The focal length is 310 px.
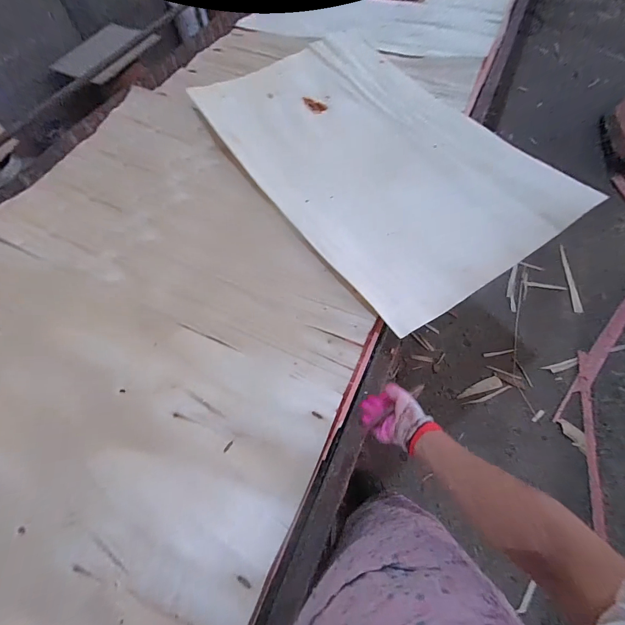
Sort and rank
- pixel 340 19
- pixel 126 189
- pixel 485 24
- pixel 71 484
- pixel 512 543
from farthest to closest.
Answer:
pixel 340 19, pixel 485 24, pixel 126 189, pixel 71 484, pixel 512 543

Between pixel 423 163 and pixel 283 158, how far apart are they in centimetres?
49.0

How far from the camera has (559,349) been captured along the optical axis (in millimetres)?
1507

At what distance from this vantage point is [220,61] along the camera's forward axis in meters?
1.508

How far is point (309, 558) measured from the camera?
1.997 ft

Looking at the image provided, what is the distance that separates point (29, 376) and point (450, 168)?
4.454ft

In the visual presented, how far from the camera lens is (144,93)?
127.0 centimetres

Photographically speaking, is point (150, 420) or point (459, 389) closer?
point (150, 420)

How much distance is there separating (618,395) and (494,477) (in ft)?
4.727

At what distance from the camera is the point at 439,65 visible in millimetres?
1305

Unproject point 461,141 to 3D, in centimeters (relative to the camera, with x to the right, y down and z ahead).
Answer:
(51.1, -58.7, 107.8)

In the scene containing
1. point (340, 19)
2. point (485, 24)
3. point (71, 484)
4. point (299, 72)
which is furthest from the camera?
point (340, 19)

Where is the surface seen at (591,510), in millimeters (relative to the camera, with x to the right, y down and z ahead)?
(1066, 759, 1181)

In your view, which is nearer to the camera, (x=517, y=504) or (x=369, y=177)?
(x=517, y=504)

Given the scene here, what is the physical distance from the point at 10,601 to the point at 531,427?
5.555 feet

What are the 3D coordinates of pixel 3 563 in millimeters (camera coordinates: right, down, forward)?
(-615, 499, 609)

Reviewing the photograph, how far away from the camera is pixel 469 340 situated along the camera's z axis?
1.591 m

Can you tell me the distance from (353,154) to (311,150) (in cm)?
15.2

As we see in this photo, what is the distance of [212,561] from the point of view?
576 millimetres

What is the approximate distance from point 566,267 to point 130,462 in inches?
82.23

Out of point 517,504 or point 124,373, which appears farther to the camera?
point 124,373

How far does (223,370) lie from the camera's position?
75.0 cm

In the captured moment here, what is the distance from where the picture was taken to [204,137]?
117.1 cm
